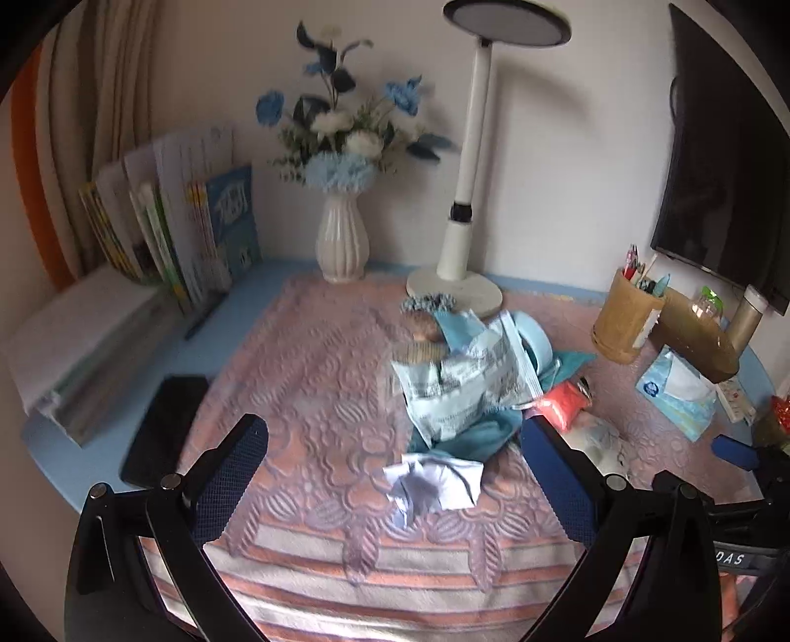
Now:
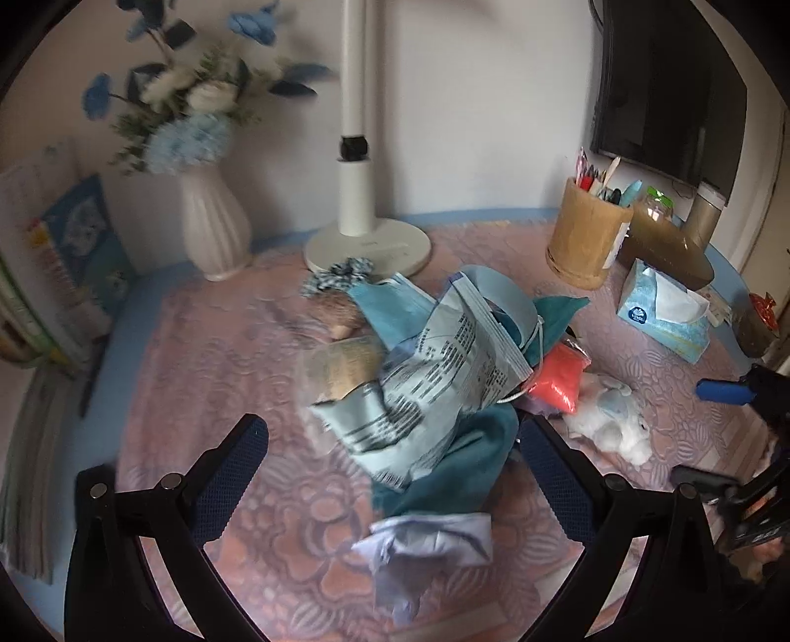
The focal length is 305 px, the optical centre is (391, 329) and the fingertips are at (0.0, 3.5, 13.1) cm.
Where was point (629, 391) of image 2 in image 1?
[617, 433]
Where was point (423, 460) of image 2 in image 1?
[452, 420]
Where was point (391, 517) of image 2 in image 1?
[418, 453]
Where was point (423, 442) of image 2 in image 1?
[456, 404]
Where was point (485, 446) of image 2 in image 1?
[496, 431]
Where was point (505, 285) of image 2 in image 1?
[535, 328]
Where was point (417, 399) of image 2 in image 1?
[460, 378]
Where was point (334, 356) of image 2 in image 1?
[413, 349]
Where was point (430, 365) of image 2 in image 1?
[473, 360]
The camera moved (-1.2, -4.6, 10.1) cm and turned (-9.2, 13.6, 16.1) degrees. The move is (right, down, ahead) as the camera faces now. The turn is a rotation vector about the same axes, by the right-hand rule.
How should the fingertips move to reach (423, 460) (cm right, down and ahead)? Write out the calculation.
Match in image 1: (452, 420)
Lens distortion: small
With the camera's turn undone = (452, 420) rotated by (9.2, -13.6, -16.1) degrees = (394, 358)
Shift in y = 358 - 460 = -102 px
Pixels from centre = 358 - 329 = 29 px
Depth = (focal length * move down - pixels from centre * move ahead) / shift = (305 * (-4.6) - 29 * 10.1) / (-102) = (-1403 - 292.9) / (-102) = -1695.9 / (-102) = 16.6 cm
Right of the camera: about 1.9 cm
Down from the camera: about 7.7 cm
From the fingertips = (right, down, depth) - fingertips = (1.9, 7.7, 16.6) - (0.0, 3.5, 13.1) = (1.9, 4.2, 3.5) cm
Between the fingers? no
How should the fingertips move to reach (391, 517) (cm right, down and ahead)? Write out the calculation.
Match in image 1: (418, 453)
Lens distortion: too large to triangulate
Estimated depth: about 15.0 cm
Right of the camera: about 0.0 cm
Down from the camera: about 10.8 cm
From the fingertips = (right, down, depth) - fingertips = (0.0, 10.8, 15.0) - (0.0, 3.5, 13.1) = (0.0, 7.3, 1.9) cm
Between the fingers? no
